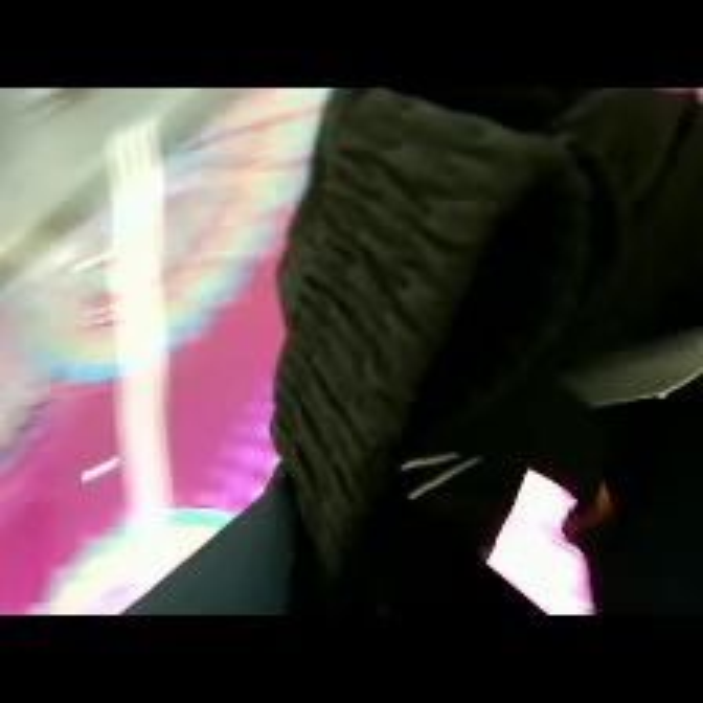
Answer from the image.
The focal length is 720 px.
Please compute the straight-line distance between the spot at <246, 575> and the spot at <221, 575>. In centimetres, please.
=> approx. 0.4 centimetres
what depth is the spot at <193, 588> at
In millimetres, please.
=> approx. 106 millimetres
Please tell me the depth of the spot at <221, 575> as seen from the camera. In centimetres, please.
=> approx. 10.9 centimetres
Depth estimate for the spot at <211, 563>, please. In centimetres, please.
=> approx. 11.5 centimetres
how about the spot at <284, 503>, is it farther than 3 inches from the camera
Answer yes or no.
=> yes
